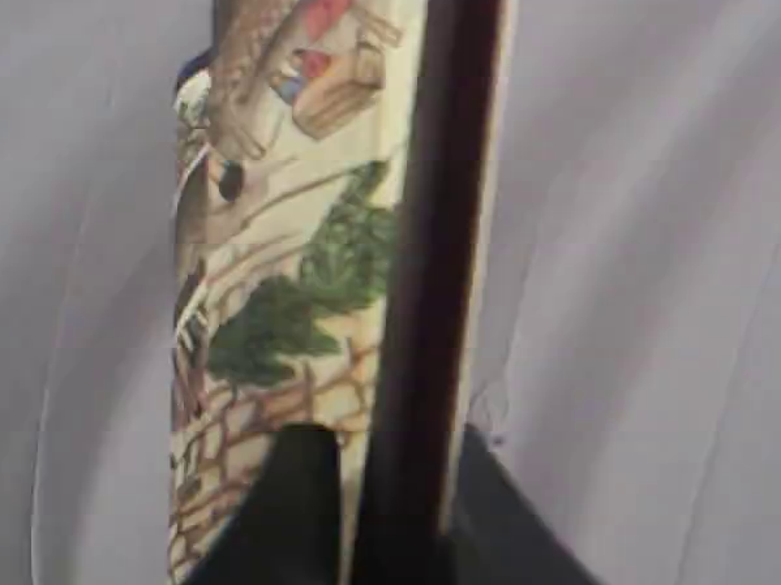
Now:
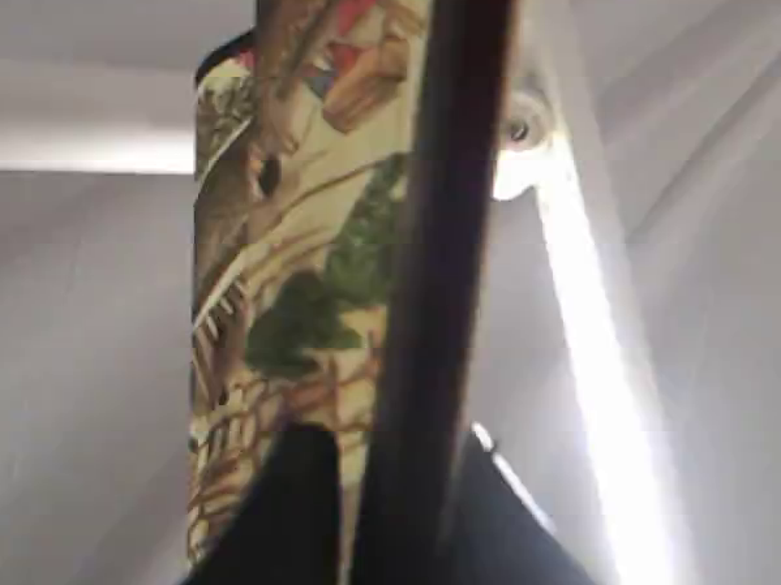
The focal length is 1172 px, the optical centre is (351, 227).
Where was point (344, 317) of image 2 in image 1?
moved
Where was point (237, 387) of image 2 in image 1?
moved
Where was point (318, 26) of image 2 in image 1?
moved
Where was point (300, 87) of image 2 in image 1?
moved
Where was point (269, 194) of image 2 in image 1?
moved
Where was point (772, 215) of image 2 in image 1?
out of view
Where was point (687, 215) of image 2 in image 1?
out of view
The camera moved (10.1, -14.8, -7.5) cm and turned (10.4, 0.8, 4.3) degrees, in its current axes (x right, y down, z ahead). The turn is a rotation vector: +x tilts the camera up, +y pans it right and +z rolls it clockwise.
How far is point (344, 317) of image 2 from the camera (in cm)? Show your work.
Same point in image 1: it moved, so can't triangulate
Depth by eye ~ 14.6 cm
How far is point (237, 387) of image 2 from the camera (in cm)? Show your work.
Same point in image 1: it moved, so can't triangulate
Depth by eye ~ 16.8 cm
